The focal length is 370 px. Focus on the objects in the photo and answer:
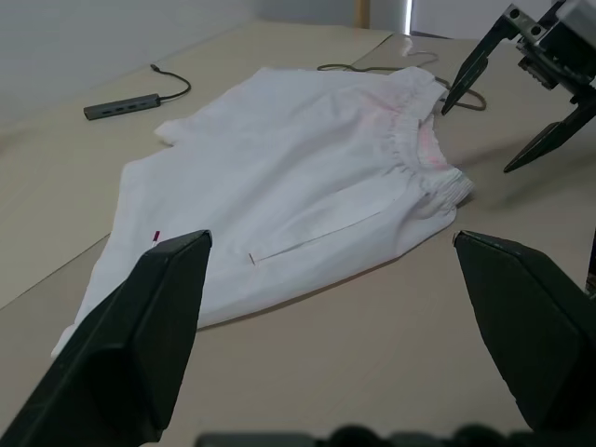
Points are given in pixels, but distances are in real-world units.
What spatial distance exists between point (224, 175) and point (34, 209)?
0.709 ft

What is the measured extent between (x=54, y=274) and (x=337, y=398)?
26.8 cm

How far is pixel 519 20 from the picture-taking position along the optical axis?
275 millimetres

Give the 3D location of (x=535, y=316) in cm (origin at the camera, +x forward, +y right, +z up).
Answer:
(7.0, 4.6, -1.8)

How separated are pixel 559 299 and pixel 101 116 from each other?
649 mm

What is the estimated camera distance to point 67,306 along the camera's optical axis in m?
0.292

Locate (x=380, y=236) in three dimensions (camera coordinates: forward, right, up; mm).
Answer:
(304, 70, -10)

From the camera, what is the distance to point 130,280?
7.1cm

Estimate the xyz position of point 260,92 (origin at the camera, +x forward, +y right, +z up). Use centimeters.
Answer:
(58.5, -5.6, 20.9)

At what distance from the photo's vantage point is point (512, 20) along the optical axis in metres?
0.277

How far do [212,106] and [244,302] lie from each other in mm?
386

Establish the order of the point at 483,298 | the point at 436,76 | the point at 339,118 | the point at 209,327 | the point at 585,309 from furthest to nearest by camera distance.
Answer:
1. the point at 436,76
2. the point at 339,118
3. the point at 209,327
4. the point at 483,298
5. the point at 585,309

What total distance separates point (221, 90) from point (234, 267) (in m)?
0.419

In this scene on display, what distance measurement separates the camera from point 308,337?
0.817ft

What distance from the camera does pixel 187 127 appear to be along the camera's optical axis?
1.678 ft

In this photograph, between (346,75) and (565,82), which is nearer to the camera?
(565,82)

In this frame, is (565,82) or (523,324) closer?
(523,324)

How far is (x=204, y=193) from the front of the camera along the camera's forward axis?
36.7 cm

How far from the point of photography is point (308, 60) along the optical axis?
2.230 feet

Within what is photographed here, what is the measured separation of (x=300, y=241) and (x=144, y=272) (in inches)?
9.36

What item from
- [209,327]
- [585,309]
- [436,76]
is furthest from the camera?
[436,76]

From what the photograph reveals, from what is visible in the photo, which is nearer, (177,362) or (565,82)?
(177,362)

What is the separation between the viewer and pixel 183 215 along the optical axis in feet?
1.133
